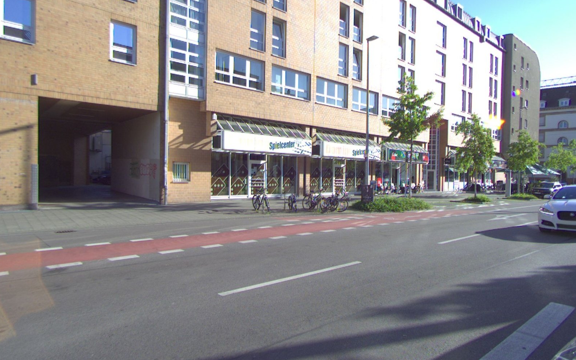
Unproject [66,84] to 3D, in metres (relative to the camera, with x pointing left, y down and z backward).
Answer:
(9.04, -3.74, -14.41)

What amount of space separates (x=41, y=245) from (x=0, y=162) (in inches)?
305

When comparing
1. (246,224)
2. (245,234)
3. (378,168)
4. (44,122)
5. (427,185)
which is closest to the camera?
(245,234)

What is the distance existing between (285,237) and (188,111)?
11.7m

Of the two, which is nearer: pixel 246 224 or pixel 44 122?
pixel 246 224

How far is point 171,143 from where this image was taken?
18.2m

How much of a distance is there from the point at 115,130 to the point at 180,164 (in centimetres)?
697

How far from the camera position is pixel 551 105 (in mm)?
73025

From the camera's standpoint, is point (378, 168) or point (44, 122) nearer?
point (44, 122)

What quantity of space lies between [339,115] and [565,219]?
55.1 ft

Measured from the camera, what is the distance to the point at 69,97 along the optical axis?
1448cm

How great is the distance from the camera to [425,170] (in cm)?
3694

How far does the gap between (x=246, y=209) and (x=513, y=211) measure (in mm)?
13343

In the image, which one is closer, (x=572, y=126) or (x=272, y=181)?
(x=272, y=181)

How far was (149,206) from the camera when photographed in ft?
52.4

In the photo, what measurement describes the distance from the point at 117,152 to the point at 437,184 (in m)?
30.4

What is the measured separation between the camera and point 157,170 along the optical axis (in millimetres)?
17414

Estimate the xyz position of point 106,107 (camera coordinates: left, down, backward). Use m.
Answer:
(8.81, -3.36, -17.17)

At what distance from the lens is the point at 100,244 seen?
8.04 metres

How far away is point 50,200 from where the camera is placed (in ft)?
52.9

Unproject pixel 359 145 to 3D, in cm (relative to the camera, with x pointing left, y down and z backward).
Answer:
(-519, -244, -2650)

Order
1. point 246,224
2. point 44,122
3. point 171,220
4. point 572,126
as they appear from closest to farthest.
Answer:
point 246,224
point 171,220
point 44,122
point 572,126

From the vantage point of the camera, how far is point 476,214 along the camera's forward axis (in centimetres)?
1637
